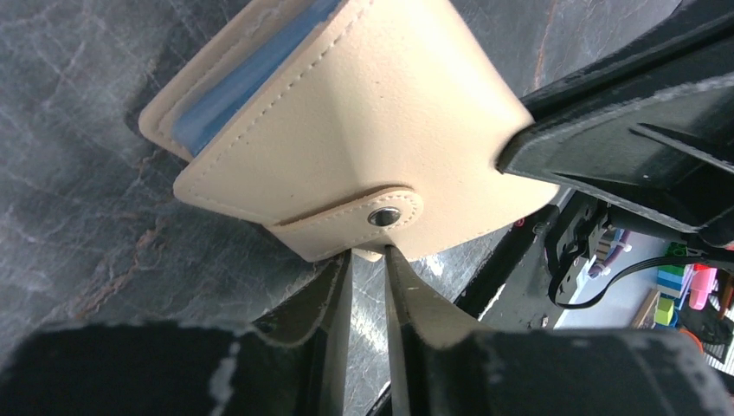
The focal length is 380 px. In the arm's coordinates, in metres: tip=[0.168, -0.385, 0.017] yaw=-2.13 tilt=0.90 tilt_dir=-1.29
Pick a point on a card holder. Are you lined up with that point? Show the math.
Card holder: pixel (383, 116)
Going straight down, the gripper lands at: (367, 255)
Error right in the picture ≈ -0.026 m (measured in the arm's xy plane; from this camera angle, the point appears right of the landing spot)
Error up in the picture ≈ 0.055 m
Picture right, in the arm's axes = (cos(yaw), sin(yaw)) = (cos(-2.13), sin(-2.13)) = (-0.531, -0.848)
Picture up, in the arm's axes = (-sin(yaw), cos(yaw)) = (0.848, -0.531)
Move = error right * picture right + error up * picture up = -0.026 * (-0.531, -0.848) + 0.055 * (0.848, -0.531) = (0.060, -0.007) m
New position = tip + move = (0.168, -0.385) + (0.060, -0.007) = (0.228, -0.392) m
Length of the move = sqrt(0.060^2 + (-0.007)^2) = 0.060 m
Lined up (within 0.02 m)? 0.060 >= 0.02, so no
